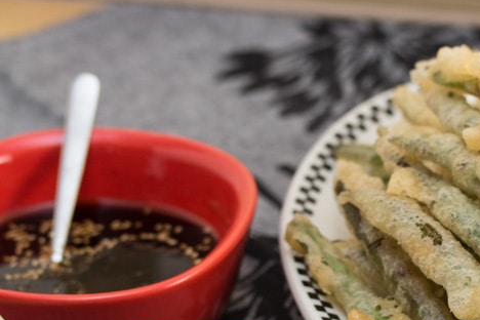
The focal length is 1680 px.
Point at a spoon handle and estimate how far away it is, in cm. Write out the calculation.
Location: (73, 156)
Opposite edges: (53, 263), (87, 74)
Apparent size = sqrt((87 - 53)**2 + (263 - 74)**2) = 192 px
Physical size ~ 6.4 cm
Depth = focal length * physical size / apparent size = 1680 * 6.4 / 192 = 56.0 cm
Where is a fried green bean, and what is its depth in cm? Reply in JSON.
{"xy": [475, 290], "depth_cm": 46.7}
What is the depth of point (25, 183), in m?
0.564
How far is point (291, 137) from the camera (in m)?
0.682
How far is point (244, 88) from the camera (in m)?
0.727
